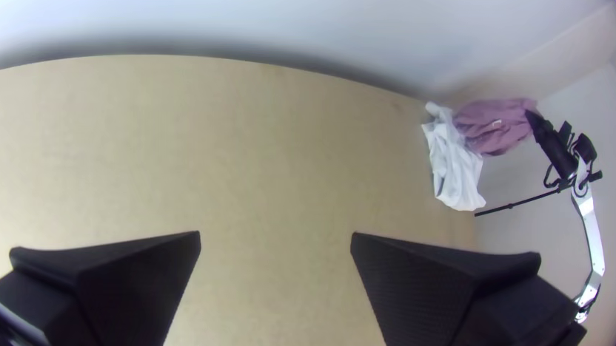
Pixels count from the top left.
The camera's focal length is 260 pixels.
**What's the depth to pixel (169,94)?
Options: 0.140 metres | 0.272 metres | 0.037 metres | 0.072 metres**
0.272 metres

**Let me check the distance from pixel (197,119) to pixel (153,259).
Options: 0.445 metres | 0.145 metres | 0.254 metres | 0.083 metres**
0.254 metres

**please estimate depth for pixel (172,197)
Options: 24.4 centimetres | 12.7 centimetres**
24.4 centimetres

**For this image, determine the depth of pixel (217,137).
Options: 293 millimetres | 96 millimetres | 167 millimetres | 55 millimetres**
293 millimetres

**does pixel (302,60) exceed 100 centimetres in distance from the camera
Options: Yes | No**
No

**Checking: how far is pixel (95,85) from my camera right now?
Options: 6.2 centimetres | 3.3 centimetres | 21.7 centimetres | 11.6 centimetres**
21.7 centimetres

